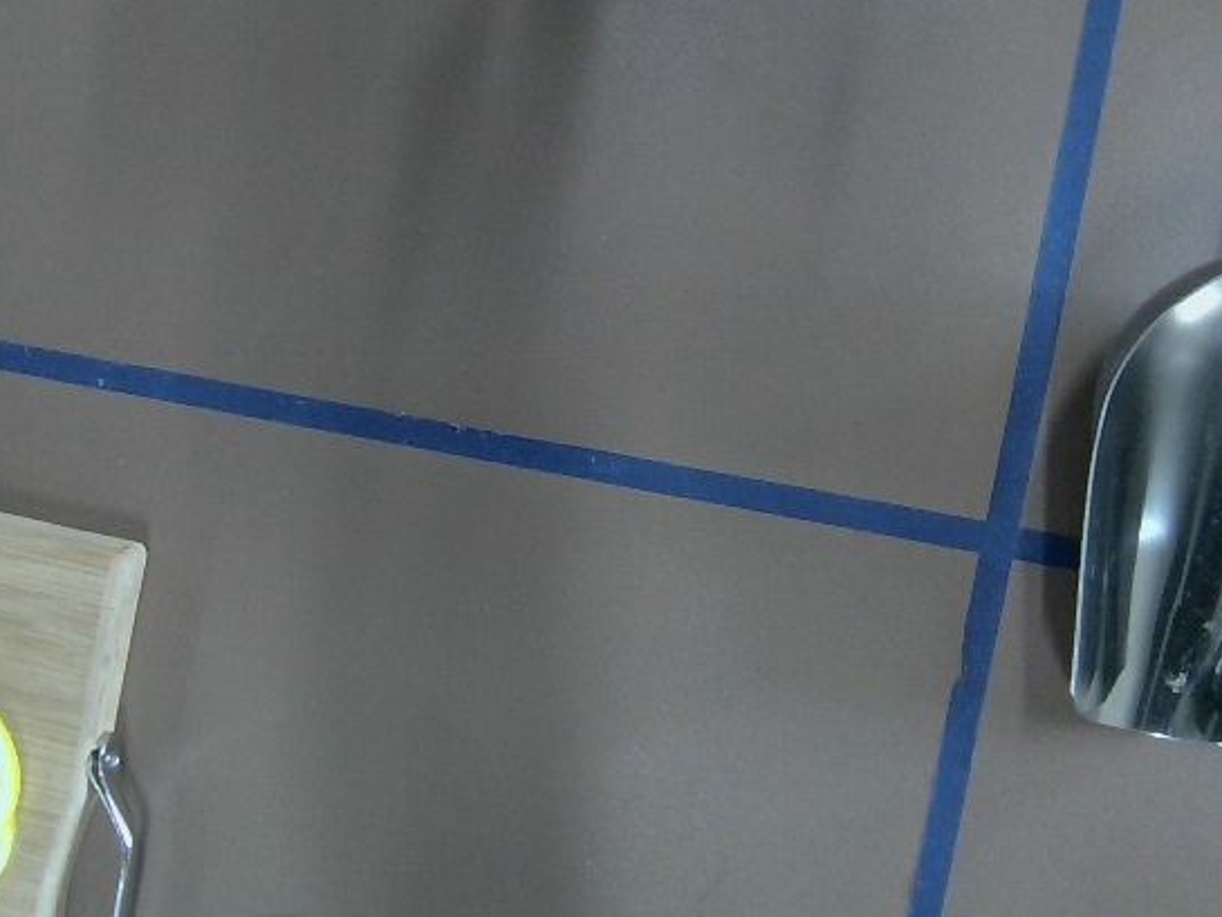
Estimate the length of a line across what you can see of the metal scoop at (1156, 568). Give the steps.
Actual size: about 13.0 cm
Edges: (1156, 297), (1156, 736)
Size in pixels = 736 - 297 = 439 px
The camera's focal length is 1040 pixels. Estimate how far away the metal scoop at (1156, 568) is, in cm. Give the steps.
Distance from the camera = focal length * actual size / size in pixels = 1040 * 13.0 / 439 = 30.8 cm
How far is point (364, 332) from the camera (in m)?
0.332
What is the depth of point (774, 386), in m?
0.322
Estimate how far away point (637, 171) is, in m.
0.324
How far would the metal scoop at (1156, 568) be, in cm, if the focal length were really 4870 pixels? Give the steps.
Distance from the camera = focal length * actual size / size in pixels = 4870 * 13.0 / 439 = 144.2 cm
